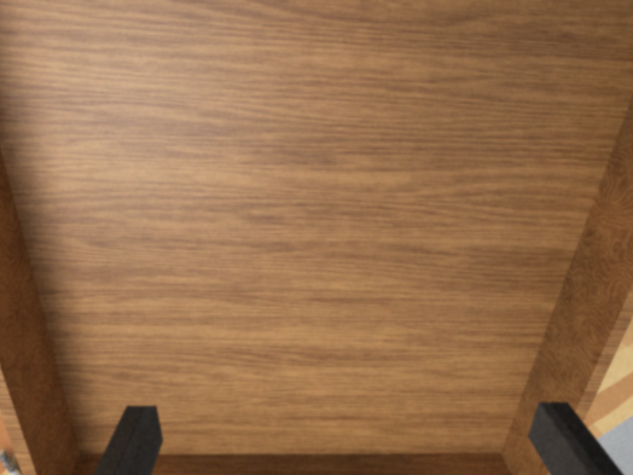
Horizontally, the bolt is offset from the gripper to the left.
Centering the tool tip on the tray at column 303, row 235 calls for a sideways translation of 0.3 inches left.
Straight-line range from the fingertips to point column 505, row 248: 7.6 inches.
